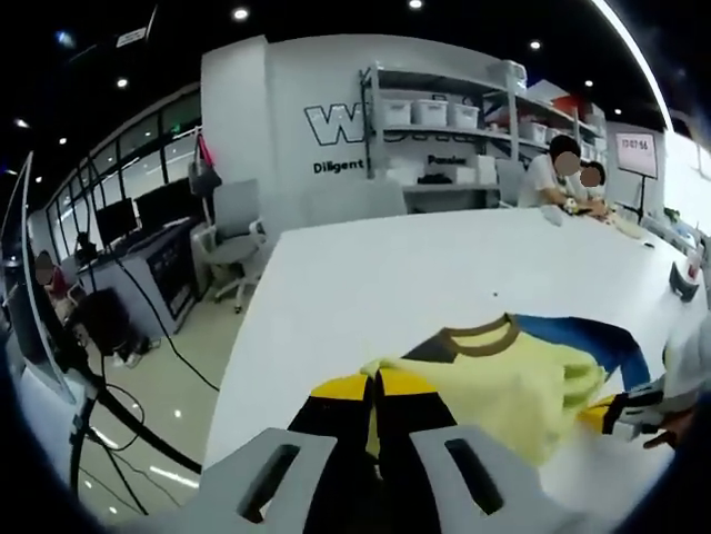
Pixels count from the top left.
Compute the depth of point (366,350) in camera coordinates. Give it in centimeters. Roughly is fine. approximately 34cm
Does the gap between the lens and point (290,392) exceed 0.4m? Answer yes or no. no
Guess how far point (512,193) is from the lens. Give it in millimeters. approximately 1583mm
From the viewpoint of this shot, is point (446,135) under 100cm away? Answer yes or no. no
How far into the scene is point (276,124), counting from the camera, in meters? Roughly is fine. approximately 1.87m
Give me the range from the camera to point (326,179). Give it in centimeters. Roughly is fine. approximately 218cm
